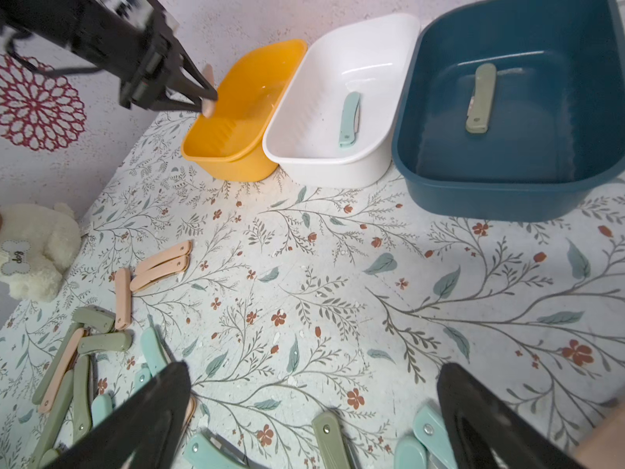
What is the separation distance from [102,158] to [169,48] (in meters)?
0.493

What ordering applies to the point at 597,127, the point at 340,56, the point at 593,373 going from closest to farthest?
1. the point at 593,373
2. the point at 597,127
3. the point at 340,56

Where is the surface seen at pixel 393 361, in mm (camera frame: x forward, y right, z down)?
(228, 70, 102)

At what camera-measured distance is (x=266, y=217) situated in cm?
36.7

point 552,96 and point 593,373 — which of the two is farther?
point 552,96

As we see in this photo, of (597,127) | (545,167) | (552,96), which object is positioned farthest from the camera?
(552,96)

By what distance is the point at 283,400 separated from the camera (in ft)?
0.814

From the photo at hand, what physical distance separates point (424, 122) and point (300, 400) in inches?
12.58

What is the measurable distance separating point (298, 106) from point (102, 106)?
1.795ft

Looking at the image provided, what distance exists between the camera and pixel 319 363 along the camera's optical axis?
0.251m

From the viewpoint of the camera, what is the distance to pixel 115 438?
63 mm

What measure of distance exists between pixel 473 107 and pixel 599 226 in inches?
6.42

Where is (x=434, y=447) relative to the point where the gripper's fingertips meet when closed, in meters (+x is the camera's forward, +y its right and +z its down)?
(0.090, 0.085, 0.090)

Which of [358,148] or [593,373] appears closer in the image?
[593,373]

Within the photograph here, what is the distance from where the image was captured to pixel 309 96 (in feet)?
1.362

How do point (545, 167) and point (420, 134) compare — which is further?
point (420, 134)

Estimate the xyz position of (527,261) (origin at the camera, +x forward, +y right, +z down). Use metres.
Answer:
(0.222, 0.182, 0.021)

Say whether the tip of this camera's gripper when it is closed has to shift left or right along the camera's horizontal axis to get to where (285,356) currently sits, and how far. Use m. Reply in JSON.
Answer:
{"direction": "left", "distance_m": 0.028}

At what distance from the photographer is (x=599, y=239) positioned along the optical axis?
21.0cm

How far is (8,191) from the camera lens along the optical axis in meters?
0.534

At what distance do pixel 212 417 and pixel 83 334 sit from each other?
0.867 feet

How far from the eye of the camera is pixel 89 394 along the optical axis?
0.335 meters

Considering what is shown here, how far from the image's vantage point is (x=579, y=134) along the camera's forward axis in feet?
0.789

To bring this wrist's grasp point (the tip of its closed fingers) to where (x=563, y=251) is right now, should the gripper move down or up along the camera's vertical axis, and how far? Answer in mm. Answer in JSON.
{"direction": "up", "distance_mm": 36}

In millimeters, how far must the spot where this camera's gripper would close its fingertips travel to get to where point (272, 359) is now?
193

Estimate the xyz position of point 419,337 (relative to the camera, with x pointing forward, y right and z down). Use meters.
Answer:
(0.228, 0.093, 0.082)

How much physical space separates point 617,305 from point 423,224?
0.146m
